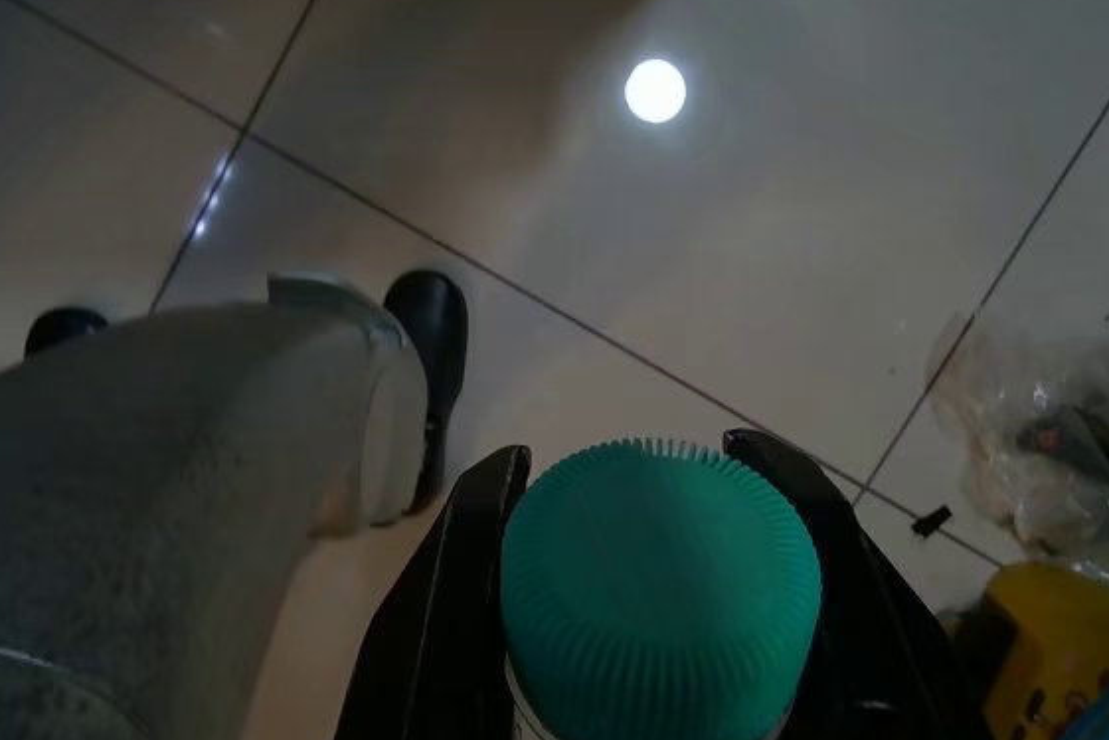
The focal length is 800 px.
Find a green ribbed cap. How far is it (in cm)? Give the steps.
Position in the image: (663, 590)
Endpoints: (503, 609), (819, 609)
Apparent size = 819 - 503 = 316 px
Physical size: about 2.7 cm
Distance = focal length * physical size / apparent size = 800 * 2.7 / 316 = 6.8 cm
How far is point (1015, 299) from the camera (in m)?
0.645
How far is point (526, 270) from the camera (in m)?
0.634
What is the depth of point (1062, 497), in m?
0.639
